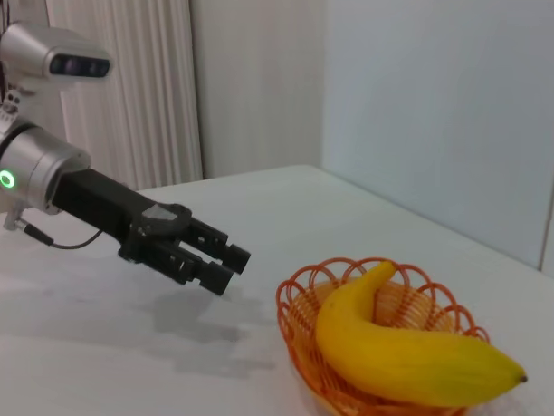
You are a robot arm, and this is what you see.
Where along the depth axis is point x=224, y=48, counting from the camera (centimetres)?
Somewhere near 163.0 centimetres.
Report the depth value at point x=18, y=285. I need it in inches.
The depth is 20.1 inches.
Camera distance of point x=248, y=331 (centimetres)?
That's 42.9 centimetres.
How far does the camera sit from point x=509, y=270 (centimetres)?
Around 51.4 centimetres.
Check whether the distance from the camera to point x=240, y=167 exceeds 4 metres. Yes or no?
no
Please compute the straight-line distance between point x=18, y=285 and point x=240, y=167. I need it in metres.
I'd say 1.223 metres.
